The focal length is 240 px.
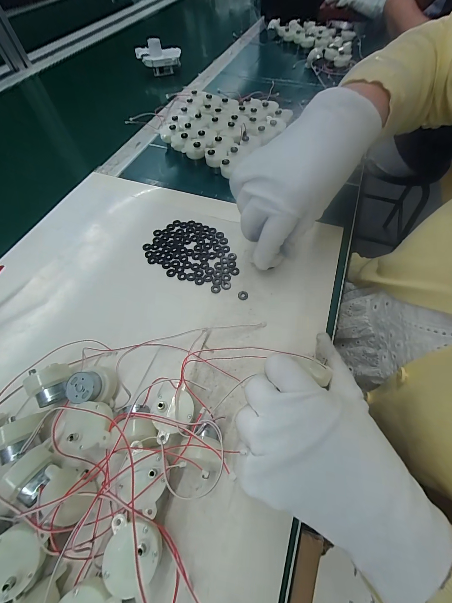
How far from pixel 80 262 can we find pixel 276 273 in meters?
0.231

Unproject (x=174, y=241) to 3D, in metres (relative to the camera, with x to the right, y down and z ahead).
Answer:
(-0.065, -0.075, 0.301)

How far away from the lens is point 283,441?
156 millimetres

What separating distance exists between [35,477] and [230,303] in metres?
0.202

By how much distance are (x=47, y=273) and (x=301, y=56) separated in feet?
2.404

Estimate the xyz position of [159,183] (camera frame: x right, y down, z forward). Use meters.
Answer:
(-0.100, -0.178, 0.364)

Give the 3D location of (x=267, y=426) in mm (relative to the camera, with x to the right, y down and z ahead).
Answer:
(28, 84, 162)

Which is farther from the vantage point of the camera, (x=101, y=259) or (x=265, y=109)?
(x=265, y=109)

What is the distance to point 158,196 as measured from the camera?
345mm

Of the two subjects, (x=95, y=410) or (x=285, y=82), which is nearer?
(x=95, y=410)

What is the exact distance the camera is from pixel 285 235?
0.218 metres

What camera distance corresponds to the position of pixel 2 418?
0.200m

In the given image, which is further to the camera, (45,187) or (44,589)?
(45,187)

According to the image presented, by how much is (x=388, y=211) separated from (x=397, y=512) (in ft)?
4.453

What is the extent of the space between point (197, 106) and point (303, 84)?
0.844ft

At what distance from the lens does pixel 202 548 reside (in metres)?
0.162

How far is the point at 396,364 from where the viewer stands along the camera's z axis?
0.736 feet

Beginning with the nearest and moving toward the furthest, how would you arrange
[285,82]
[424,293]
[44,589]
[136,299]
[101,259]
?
[44,589] → [424,293] → [136,299] → [101,259] → [285,82]

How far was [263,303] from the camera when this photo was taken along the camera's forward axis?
255 mm

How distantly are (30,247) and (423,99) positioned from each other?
1.519ft

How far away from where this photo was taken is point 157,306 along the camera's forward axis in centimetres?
25.8

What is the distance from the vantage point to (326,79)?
514 mm

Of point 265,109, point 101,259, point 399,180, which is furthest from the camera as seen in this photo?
point 399,180
